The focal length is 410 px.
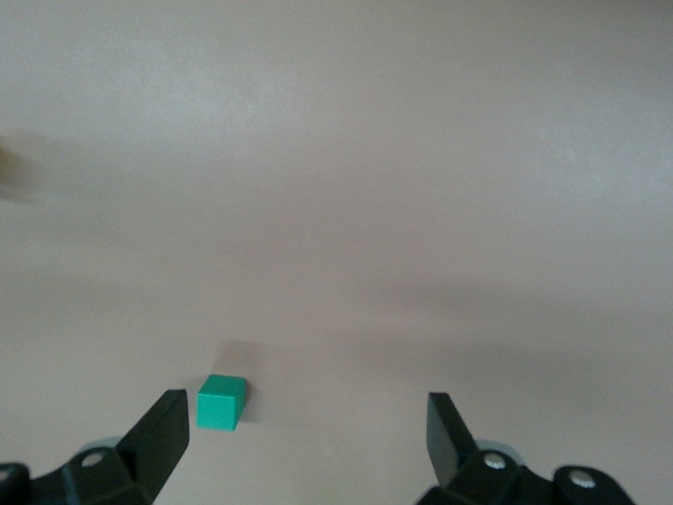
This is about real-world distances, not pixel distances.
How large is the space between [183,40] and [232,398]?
17.05 inches

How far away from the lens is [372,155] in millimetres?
491

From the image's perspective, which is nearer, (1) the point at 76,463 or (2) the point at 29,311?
(1) the point at 76,463

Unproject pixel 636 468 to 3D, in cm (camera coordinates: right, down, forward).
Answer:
(41.9, 30.2, 56.9)

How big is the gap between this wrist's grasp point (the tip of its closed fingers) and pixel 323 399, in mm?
416

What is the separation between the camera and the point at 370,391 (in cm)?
55.3

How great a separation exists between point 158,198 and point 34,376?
0.312 metres

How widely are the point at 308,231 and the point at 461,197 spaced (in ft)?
0.633

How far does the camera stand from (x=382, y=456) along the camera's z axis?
0.572 meters

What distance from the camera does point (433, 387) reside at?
1.804 ft

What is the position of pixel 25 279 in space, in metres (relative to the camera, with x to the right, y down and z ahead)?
(-0.411, 0.033, 0.528)

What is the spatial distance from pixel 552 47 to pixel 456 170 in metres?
0.174

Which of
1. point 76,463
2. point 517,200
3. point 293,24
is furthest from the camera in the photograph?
point 517,200

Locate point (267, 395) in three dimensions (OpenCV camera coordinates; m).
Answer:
(-0.098, 0.193, 0.556)

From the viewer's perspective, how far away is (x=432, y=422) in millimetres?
144

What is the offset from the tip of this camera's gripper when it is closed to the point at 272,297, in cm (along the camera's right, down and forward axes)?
(-7.5, -0.4, 36.5)

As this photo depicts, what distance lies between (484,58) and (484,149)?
0.103 m

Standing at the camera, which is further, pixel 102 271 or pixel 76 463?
pixel 102 271

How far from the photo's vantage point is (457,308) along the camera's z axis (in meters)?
0.527

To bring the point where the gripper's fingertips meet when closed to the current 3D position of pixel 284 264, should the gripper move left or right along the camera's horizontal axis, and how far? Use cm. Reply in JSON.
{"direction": "left", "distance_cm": 5.9}

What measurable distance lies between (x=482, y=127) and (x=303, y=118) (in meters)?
0.213

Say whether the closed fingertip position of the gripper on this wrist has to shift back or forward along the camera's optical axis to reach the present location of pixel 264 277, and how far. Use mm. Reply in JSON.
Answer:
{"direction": "forward", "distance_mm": 359}

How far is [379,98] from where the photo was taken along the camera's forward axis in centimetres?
47.8

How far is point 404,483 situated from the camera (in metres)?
0.580

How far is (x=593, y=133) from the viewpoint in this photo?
1.580ft

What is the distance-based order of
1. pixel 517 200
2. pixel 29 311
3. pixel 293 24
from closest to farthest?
pixel 293 24 < pixel 517 200 < pixel 29 311
